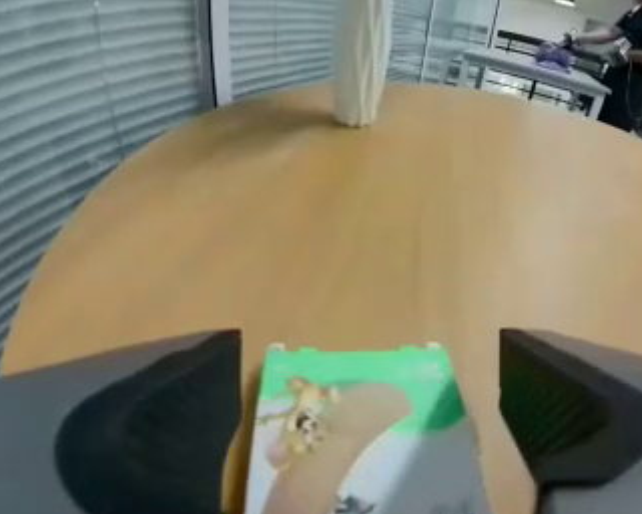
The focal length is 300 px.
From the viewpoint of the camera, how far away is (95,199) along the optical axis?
0.810 ft

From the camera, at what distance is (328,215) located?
0.229 metres

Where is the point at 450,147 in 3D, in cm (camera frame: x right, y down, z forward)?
(16.0, -13.3, 33.2)

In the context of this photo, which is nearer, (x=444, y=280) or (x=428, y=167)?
(x=444, y=280)

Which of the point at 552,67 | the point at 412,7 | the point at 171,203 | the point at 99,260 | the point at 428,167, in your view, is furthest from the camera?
the point at 552,67

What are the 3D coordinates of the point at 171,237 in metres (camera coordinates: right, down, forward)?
(-0.107, -0.011, 0.211)

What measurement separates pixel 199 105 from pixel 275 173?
25.5 centimetres

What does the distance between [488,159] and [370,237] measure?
21.2 cm

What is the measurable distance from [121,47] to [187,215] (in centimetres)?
26.0

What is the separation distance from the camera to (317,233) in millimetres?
214

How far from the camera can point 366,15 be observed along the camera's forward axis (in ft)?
0.794

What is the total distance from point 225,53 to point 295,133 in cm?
19.0

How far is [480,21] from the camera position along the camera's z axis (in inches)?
66.29

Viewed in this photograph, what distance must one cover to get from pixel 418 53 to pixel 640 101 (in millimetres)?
1500

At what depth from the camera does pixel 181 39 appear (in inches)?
13.23

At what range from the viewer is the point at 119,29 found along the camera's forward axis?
0.878 feet

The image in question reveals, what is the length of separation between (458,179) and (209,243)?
23.2 centimetres

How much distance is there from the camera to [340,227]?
219 mm

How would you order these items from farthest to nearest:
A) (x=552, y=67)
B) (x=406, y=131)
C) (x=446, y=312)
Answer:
(x=552, y=67), (x=406, y=131), (x=446, y=312)

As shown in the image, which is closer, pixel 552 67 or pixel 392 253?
pixel 392 253

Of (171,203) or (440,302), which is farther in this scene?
(171,203)

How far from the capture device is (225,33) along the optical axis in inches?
14.29

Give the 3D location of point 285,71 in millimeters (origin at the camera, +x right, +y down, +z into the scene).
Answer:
(-78, -348, 507)
